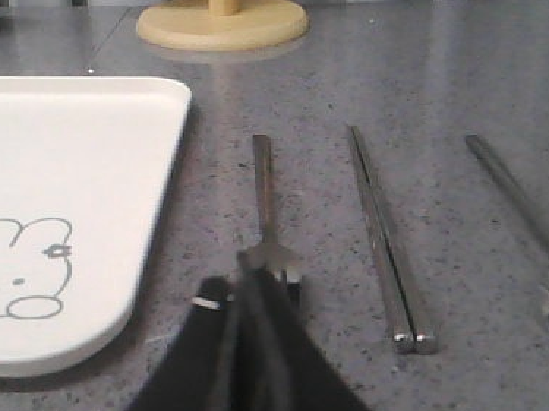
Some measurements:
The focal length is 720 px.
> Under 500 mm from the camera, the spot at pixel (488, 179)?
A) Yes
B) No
A
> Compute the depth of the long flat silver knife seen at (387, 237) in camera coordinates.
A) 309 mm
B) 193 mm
A
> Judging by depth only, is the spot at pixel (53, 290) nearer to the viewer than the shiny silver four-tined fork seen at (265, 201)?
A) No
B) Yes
B
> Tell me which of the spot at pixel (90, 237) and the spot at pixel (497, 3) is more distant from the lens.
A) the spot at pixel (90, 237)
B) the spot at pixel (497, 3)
B
